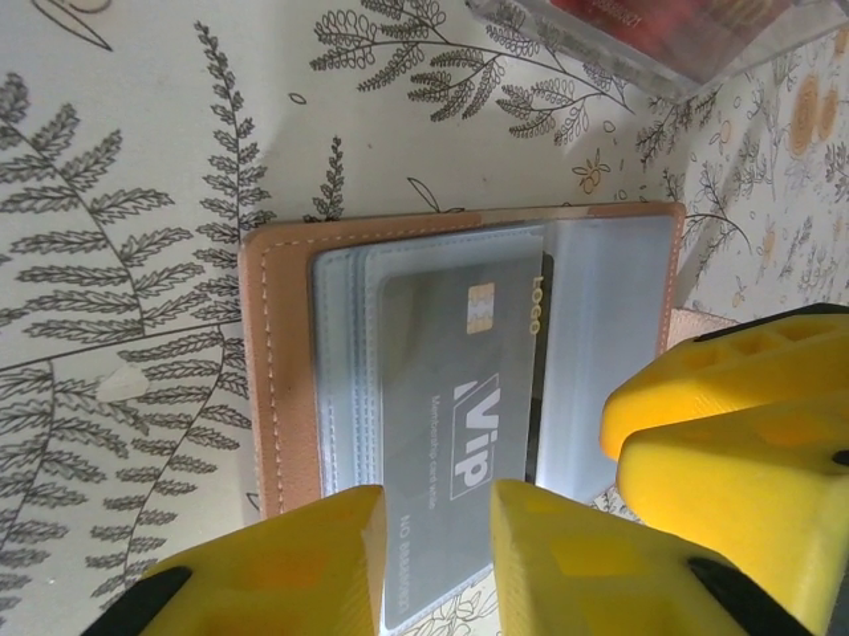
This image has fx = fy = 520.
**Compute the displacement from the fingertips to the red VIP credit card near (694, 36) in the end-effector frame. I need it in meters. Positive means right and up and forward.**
(+0.071, +0.080, +0.092)

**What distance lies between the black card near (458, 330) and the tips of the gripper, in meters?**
0.039

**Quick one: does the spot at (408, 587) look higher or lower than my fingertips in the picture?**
lower

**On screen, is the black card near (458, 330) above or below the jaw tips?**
above

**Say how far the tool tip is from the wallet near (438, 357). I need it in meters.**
0.033

